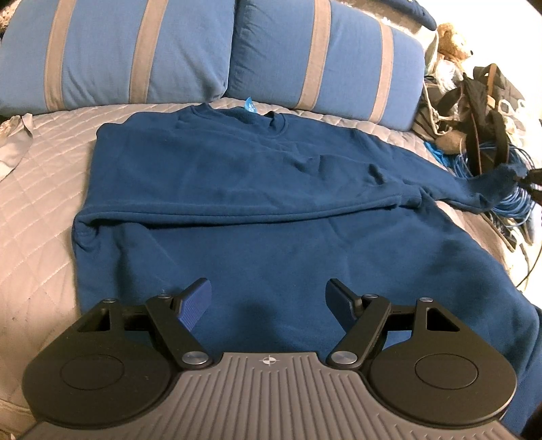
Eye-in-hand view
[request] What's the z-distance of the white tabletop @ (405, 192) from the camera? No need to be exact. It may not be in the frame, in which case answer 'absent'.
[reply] absent
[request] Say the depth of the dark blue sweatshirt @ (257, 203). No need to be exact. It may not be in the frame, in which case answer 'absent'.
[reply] 256 mm
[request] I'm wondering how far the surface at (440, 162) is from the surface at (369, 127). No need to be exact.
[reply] 255 mm
